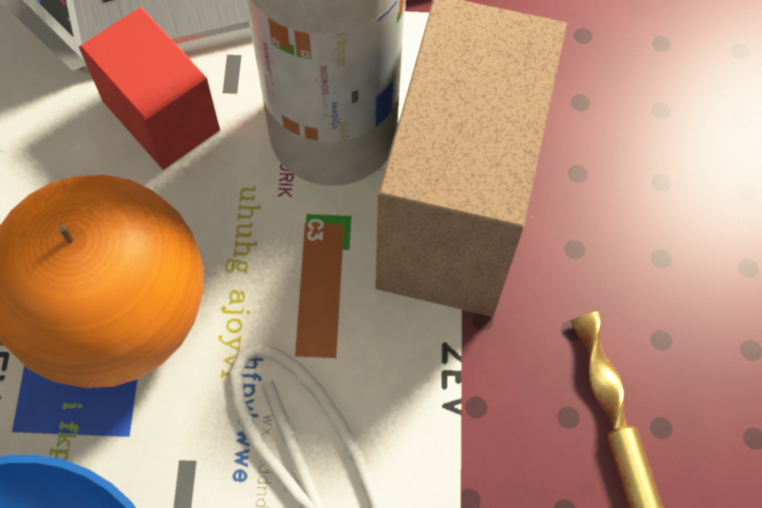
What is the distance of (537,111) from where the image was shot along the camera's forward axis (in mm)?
371

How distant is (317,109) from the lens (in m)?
0.401

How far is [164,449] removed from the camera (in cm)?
41.1

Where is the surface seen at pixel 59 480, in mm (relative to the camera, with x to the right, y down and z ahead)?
(-123, 86, 387)

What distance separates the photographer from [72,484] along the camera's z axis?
0.386 meters

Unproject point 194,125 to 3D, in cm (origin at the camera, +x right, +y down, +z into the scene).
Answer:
(-8.3, -5.7, 45.1)

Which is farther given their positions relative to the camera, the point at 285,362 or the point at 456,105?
the point at 285,362

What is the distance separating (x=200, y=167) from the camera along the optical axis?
1.519ft

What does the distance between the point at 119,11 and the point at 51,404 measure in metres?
0.189

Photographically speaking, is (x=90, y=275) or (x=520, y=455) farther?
(x=520, y=455)

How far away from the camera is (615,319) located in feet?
1.433

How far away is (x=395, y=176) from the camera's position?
35.9cm

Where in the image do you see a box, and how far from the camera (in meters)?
(465, 154), 0.363 meters

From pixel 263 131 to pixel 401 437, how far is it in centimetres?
15.7

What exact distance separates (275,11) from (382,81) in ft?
0.205

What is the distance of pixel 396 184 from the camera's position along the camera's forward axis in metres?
0.358

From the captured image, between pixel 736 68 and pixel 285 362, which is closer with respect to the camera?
pixel 285 362
